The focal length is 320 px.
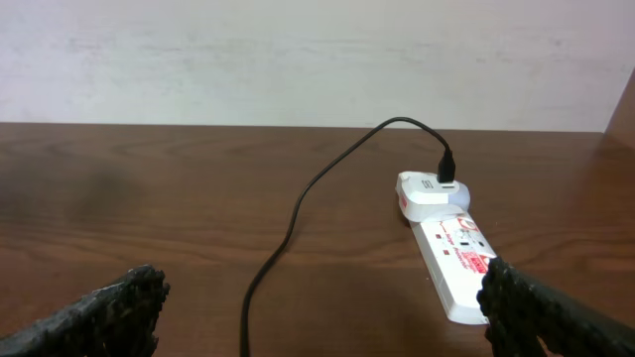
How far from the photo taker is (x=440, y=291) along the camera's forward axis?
0.923 ft

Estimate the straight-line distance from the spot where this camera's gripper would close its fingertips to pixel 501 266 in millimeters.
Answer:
53

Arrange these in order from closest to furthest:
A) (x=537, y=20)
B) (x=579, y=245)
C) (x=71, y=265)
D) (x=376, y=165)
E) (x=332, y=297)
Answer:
(x=332, y=297), (x=71, y=265), (x=579, y=245), (x=376, y=165), (x=537, y=20)

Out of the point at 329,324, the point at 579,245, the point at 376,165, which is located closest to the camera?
the point at 329,324

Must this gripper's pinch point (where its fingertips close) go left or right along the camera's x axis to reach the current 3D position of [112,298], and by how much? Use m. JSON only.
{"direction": "left", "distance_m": 0.048}

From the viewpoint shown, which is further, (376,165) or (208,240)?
(376,165)

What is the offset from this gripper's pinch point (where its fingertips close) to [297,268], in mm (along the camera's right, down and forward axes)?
(-17, 54, 220)

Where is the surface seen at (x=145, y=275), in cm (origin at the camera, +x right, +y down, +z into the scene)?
(-4.7, 2.8, 9.0)

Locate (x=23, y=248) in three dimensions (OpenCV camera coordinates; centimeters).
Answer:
(-30.8, 7.6, 33.8)

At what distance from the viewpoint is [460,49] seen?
21.59 inches

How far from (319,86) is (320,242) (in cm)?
33.1

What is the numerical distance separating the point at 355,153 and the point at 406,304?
0.284 m

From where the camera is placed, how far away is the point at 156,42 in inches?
21.24

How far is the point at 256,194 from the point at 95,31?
40.7 cm

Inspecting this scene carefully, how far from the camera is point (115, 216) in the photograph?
1.256ft

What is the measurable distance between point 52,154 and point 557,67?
86.8 cm

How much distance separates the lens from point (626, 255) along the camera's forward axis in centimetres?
32.8

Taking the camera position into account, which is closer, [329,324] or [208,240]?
[329,324]

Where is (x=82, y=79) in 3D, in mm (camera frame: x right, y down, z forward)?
(-415, -174, 570)

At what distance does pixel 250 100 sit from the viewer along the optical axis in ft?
1.946

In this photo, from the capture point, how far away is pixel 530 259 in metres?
0.323

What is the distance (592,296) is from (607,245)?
90mm

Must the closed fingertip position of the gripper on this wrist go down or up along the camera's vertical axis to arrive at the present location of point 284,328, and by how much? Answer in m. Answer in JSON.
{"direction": "down", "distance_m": 0.088}

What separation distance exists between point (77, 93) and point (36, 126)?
0.111 metres

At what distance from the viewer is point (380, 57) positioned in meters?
0.555

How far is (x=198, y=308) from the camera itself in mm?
275

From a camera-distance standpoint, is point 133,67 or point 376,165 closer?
point 376,165
